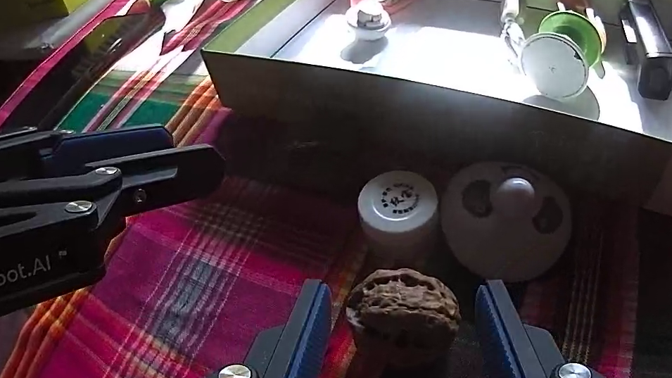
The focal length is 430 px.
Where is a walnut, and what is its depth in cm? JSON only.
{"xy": [403, 327], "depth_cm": 10.5}
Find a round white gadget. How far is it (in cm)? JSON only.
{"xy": [506, 229], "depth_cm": 13.4}
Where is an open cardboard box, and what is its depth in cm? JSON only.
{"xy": [438, 105], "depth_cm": 15.3}
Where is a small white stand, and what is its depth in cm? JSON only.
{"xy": [368, 24], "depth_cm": 22.7}
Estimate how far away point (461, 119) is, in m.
0.15
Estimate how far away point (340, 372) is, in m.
0.12
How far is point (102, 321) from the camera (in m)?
0.14
